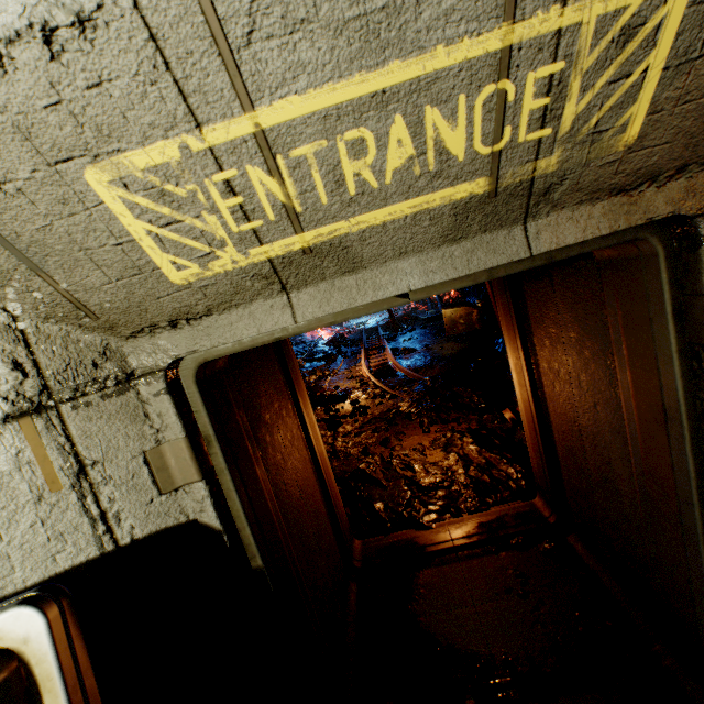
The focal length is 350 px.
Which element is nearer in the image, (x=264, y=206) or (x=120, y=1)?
(x=120, y=1)

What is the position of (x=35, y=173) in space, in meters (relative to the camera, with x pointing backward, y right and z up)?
(-0.85, -0.77, 0.43)

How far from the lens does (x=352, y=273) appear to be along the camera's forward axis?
124cm

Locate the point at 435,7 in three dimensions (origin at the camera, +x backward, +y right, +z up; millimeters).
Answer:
(-739, 174, 724)

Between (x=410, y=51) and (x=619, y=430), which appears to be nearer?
(x=410, y=51)

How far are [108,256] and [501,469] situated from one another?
13.7 ft

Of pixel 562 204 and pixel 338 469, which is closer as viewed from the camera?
pixel 562 204

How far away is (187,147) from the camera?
862 millimetres

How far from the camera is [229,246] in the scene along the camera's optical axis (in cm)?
108

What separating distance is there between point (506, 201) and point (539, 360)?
75.0 inches

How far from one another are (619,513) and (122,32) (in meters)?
3.03

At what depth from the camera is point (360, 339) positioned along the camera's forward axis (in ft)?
55.9

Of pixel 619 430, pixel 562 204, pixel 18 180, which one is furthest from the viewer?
pixel 619 430

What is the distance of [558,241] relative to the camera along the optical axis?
3.95ft

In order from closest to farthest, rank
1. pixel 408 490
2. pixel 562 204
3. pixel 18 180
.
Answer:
pixel 18 180 → pixel 562 204 → pixel 408 490

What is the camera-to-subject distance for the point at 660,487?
1.66 m

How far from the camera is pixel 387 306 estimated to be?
1.37 m

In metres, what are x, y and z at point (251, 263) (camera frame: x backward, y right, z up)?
(-1.14, -0.33, 0.29)

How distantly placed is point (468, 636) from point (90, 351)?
9.38ft

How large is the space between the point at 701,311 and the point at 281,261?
150 centimetres

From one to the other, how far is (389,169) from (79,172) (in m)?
0.79

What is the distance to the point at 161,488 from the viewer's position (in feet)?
4.49

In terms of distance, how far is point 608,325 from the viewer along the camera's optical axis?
1.70 metres
